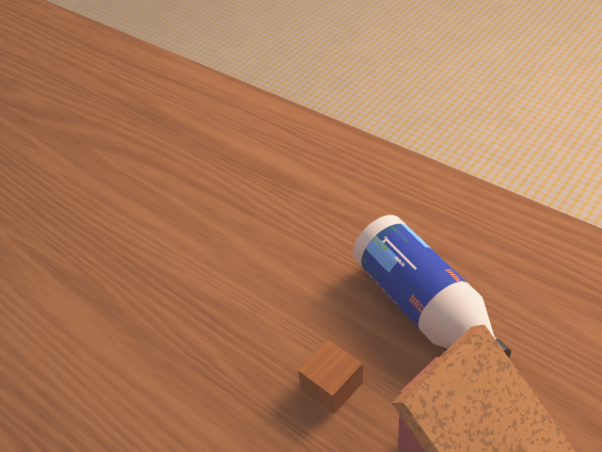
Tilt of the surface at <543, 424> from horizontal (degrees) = 38
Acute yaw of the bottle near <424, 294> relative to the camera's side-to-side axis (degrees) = 58
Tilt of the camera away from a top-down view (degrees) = 44
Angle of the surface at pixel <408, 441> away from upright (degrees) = 0
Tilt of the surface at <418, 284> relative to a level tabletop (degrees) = 33
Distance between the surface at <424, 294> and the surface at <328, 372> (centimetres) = 11.3
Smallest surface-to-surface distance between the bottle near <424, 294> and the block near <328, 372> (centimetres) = 6.8
